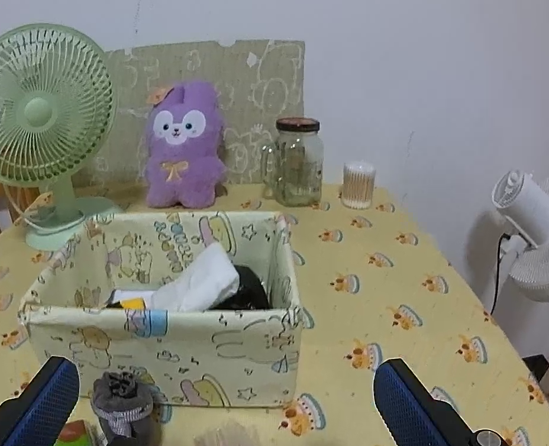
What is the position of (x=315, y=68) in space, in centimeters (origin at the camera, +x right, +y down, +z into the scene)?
(8.3, -28.9, 63.7)

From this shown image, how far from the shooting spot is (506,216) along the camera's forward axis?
2.042 feet

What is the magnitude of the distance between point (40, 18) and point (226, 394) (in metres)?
0.730

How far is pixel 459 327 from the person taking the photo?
13.59 inches

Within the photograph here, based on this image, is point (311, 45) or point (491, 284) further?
point (491, 284)

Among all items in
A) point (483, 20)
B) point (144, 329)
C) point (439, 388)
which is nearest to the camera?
point (144, 329)

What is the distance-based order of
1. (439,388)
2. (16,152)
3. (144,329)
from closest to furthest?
(144,329) < (439,388) < (16,152)

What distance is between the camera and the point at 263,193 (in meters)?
0.677

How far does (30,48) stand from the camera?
33.0 cm

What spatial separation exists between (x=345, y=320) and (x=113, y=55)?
1.967 feet

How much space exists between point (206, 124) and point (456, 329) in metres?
0.477

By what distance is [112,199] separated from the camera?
63.6 centimetres

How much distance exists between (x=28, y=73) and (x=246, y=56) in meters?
0.387

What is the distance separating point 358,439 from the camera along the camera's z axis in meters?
0.231

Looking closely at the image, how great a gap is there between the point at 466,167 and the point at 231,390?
73.2 centimetres

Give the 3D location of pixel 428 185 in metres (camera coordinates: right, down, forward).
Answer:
(0.340, -0.087, 0.753)

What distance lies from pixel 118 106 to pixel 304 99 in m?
0.352

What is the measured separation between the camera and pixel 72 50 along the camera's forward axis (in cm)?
36.5

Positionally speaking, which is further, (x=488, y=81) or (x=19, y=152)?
(x=488, y=81)

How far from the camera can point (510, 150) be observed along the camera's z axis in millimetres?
732

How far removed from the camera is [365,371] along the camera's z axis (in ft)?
0.961

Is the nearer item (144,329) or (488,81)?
(144,329)

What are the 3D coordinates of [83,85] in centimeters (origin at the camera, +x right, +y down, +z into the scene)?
(-23.3, -18.0, 39.1)
